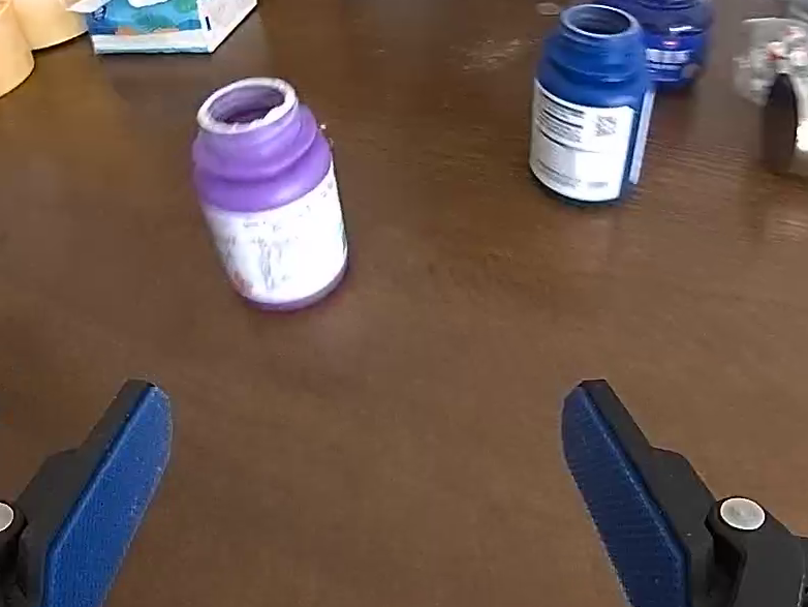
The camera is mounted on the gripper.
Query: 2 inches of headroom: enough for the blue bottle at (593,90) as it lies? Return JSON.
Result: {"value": false}
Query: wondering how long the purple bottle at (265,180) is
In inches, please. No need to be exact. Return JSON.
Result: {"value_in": 4}
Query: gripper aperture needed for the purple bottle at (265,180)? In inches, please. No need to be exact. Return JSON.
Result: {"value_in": 2}
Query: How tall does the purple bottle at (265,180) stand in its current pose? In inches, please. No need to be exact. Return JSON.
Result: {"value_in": 4}
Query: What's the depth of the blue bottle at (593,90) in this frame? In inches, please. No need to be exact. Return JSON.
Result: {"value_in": 11}
